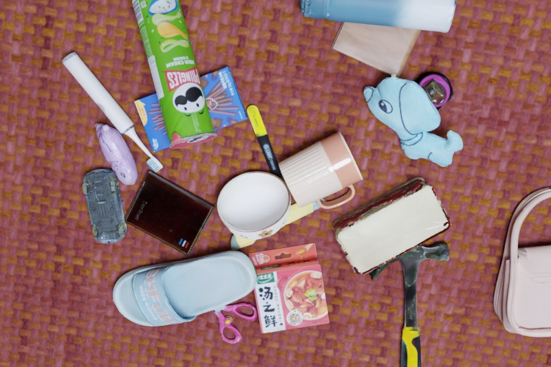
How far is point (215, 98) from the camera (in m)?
0.96
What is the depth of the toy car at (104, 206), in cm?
100.8
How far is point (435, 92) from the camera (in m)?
0.94
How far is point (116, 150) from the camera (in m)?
0.95
